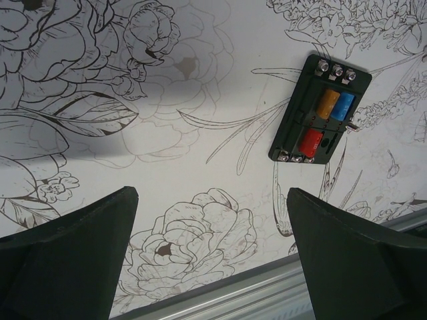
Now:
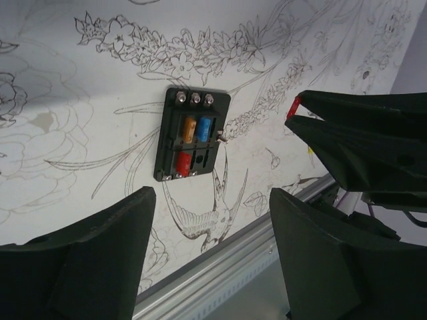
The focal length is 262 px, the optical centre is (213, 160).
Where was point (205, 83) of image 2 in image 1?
[349, 56]
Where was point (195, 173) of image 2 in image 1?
[311, 160]
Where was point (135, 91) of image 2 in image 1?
[277, 51]
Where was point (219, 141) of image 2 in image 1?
[346, 128]
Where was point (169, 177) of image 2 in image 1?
[286, 158]
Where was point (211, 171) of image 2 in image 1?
[325, 163]
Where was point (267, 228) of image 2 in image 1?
hidden
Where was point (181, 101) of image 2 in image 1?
[323, 70]
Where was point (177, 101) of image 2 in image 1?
[318, 69]
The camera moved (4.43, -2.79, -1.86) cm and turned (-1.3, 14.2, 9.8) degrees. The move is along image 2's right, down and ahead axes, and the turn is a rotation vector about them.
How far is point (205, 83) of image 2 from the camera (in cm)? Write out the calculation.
In image 1: (349, 56)
Lens distortion: small
Without the rotation = (349, 56) rotated by (1.3, -14.2, -9.8) degrees = (258, 43)
Shift in x = 258 - 205 = 53 px
Pixels from centre = 258 - 213 = 45 px
Depth = (focal length × move right - pixels from centre × move ahead) / shift = (262 × 4.43 - 45 × (-1.86)) / 53 = (1160.66 - (-83.7)) / 53 = 1244.36 / 53 = 23.5 cm
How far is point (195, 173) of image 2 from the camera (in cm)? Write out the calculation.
In image 1: (311, 160)
Lens distortion: small
Without the rotation = (311, 160) rotated by (1.3, -14.2, -9.8) degrees = (240, 144)
Shift in x = 240 - 195 = 45 px
Pixels from centre = 240 - 213 = 27 px
Depth = (focal length × move right - pixels from centre × move ahead) / shift = (262 × 4.43 - 27 × (-1.86)) / 45 = (1160.66 - (-50.22)) / 45 = 1210.88 / 45 = 26.9 cm
